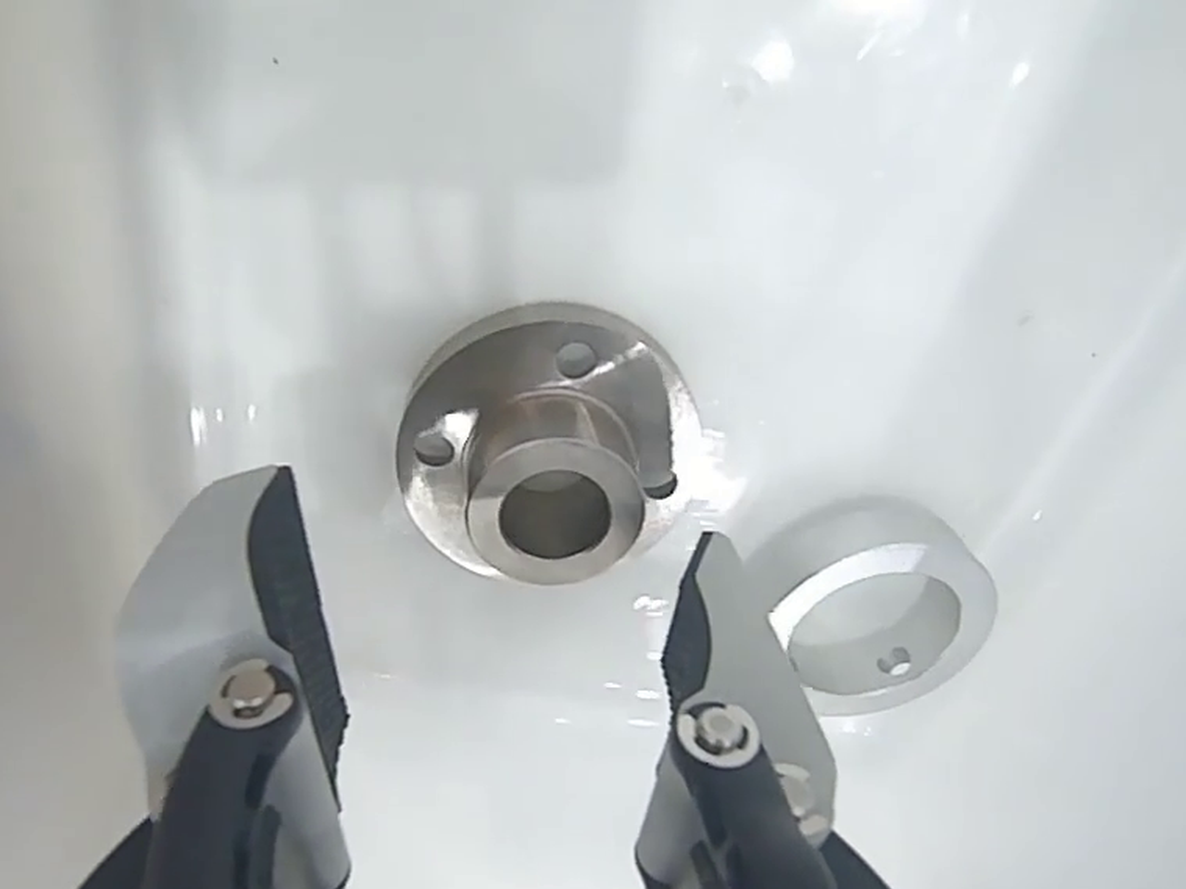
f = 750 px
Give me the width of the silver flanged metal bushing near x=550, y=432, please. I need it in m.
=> 0.052 m
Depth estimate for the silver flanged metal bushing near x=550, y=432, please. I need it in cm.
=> 11.8 cm
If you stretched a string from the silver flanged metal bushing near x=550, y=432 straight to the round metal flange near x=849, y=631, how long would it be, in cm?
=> 9.4 cm
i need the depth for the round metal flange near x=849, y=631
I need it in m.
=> 0.167 m
